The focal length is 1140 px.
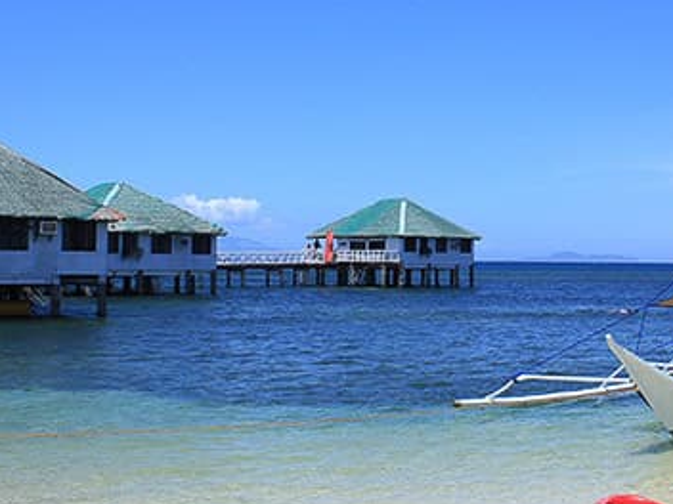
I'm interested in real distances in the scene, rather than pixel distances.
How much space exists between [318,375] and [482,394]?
4561 mm

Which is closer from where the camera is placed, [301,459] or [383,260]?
[301,459]

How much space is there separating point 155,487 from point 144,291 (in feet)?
133

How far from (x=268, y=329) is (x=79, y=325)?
17.8 feet

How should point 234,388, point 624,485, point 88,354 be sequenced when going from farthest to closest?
point 88,354 > point 234,388 > point 624,485

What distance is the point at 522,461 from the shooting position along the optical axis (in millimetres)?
13381

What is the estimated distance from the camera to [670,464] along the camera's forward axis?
13063 millimetres

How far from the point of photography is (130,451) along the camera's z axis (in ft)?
48.2

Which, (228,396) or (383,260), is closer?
(228,396)

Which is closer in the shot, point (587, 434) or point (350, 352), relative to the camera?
point (587, 434)

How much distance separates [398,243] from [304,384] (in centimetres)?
3647

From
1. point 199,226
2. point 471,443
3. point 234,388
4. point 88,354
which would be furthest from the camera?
point 199,226

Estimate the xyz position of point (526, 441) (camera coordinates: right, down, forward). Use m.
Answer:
(2.46, 2.47, 14.66)

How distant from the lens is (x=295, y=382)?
871 inches

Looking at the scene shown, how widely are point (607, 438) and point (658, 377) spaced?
1341 millimetres

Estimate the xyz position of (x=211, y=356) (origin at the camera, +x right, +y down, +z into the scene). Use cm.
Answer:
(-284, 241, 2708)

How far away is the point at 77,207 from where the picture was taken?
113 ft

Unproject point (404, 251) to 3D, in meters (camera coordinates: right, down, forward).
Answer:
(3.49, -0.04, 58.33)

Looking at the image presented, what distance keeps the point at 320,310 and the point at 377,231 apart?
14.6 meters

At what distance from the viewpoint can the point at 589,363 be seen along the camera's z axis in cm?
2523

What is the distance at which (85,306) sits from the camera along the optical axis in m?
43.6

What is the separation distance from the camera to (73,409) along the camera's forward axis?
1849 cm

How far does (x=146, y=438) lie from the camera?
15.8 metres
